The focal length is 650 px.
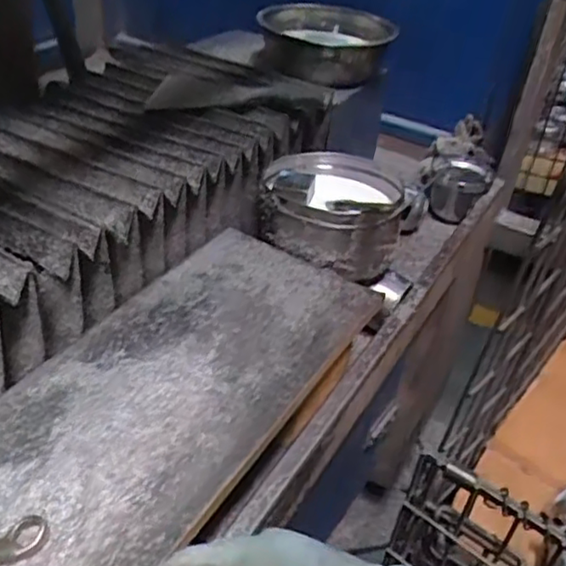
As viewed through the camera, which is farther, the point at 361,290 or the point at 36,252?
the point at 361,290

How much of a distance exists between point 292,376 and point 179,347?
99 millimetres

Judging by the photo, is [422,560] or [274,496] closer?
[274,496]

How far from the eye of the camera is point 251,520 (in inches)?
19.09

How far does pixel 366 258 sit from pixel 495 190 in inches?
16.03

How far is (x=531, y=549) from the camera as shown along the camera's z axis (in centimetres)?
84.4

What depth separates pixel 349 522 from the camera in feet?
3.902

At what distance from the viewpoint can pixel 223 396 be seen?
1.674 feet

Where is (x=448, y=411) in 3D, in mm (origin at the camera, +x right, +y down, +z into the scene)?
(352, 274, 1381)

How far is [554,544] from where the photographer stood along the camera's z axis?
693 millimetres

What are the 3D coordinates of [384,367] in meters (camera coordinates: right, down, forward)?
(0.106, 0.088, 0.673)

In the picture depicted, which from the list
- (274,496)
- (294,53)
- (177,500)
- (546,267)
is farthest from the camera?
(294,53)

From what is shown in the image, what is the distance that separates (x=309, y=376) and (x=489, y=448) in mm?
539

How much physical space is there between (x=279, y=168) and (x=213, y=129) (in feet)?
0.278

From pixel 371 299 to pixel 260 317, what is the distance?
0.364 feet

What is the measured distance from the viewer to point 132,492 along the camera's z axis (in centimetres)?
43.1

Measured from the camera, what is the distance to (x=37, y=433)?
0.463 metres

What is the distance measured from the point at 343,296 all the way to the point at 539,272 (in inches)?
9.09

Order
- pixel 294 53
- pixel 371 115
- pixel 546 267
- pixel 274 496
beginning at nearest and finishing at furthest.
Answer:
pixel 274 496, pixel 546 267, pixel 294 53, pixel 371 115

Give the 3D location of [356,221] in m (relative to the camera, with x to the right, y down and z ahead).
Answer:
(0.071, -0.060, 0.626)

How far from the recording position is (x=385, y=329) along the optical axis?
678mm

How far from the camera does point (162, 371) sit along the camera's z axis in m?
0.517

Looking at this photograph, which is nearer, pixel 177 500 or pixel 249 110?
pixel 177 500
